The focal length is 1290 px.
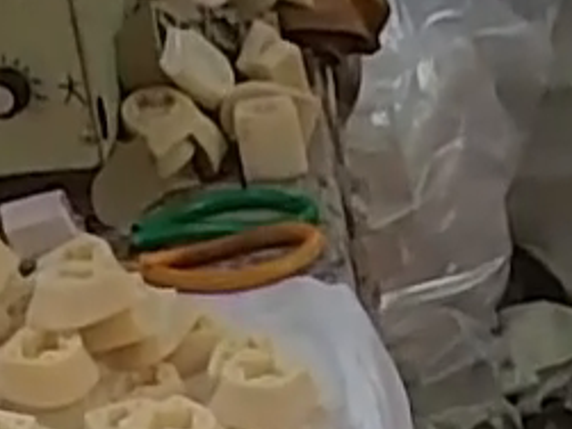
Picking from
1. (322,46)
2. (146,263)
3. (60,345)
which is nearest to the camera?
(60,345)

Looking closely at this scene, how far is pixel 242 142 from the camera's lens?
29.40 inches

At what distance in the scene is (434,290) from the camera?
47.69 inches

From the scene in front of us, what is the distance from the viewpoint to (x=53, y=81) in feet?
2.236

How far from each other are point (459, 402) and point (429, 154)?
0.781ft

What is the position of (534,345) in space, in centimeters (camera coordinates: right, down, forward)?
(24.6, 13.0, 129.2)

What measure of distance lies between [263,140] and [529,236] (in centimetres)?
65.8

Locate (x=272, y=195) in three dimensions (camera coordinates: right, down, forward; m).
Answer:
(-0.008, -0.011, 0.727)

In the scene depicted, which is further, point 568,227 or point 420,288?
point 568,227

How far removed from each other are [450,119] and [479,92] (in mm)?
77

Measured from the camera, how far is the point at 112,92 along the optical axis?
2.414 feet

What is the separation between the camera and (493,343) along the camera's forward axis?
1259 mm

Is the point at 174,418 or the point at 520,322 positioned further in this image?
the point at 520,322

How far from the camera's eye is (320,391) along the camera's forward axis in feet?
1.739

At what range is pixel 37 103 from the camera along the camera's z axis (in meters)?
0.687

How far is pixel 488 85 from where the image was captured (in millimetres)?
1323

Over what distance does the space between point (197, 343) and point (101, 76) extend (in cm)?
20.4

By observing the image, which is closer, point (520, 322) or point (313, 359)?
point (313, 359)

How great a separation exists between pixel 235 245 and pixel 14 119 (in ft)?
0.443

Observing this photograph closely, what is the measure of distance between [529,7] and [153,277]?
0.979 m

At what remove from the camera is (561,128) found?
4.611ft

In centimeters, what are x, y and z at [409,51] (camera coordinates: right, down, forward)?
(11.7, -15.6, 124.2)

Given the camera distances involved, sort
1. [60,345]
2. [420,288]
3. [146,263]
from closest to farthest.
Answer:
[60,345] → [146,263] → [420,288]
